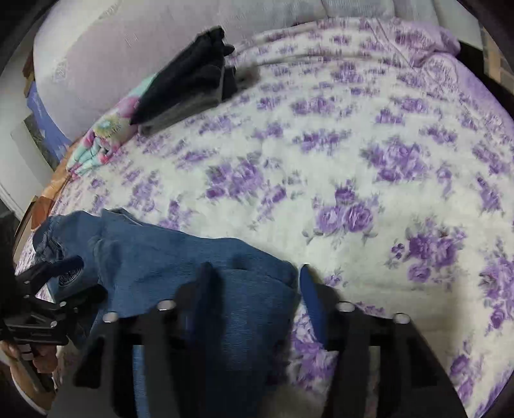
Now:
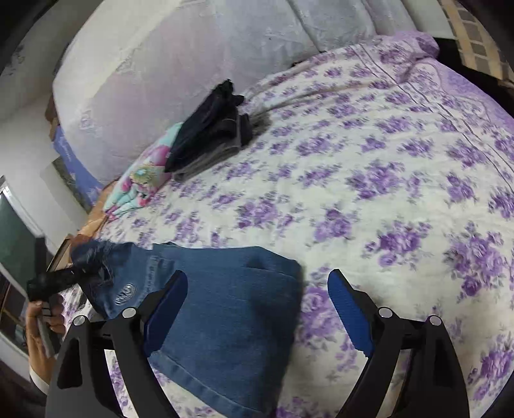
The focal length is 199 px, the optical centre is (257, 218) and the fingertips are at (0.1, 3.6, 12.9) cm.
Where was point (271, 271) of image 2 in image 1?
[255, 273]
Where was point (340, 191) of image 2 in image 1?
[353, 164]
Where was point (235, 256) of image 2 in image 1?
[209, 251]
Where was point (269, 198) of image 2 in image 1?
[252, 160]
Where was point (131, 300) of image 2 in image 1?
[75, 282]
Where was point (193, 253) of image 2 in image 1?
[148, 235]
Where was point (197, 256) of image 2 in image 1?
[152, 240]
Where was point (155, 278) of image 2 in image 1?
[99, 263]
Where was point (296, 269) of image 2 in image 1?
[290, 276]
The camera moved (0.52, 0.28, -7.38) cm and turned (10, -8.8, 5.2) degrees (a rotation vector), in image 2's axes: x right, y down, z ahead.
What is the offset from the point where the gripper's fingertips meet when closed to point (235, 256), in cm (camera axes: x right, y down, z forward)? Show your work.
Same point in image 1: (209, 251)
Lens distortion: small
Corrected for the turn = (209, 251) rotated by (-10, 8.8, -5.2) degrees = (244, 290)
Parallax in y = 290 - 256 = 34 px
Pixels from centre = 290 - 218 = 72 px
Depth = (focal length * move down - pixels from centre * move ahead) / parallax = (199 * 0.28 - 72 * (-7.38)) / 34 = (55.72 - (-531.36)) / 34 = 587.08 / 34 = 17.3 cm
Right of the camera = (x - centre x) * depth / focal length = (235 - 257) * 17.3 / 199 = -1.9 cm
Down from the camera = (y - centre y) * depth / focal length = (256 - 218) * 17.3 / 199 = 3.3 cm
From the fingertips = (right, down, depth) - fingertips = (-1.9, 3.3, 17.3) - (0.1, 3.6, 12.9) = (-2.0, -0.3, 4.4) cm
Would closing now pinch that exact spot? no
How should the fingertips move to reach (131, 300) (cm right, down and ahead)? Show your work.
Same point in image 1: (75, 282)
Lens distortion: too large to triangulate
Depth ~ 23.5 cm
Right of the camera ~ -19.0 cm
Down from the camera ~ 12.2 cm
From the fingertips = (right, down, depth) - fingertips = (-19.0, 12.2, 23.5) - (0.1, 3.6, 12.9) = (-19.1, 8.6, 10.6) cm
Would closing now pinch that exact spot? no
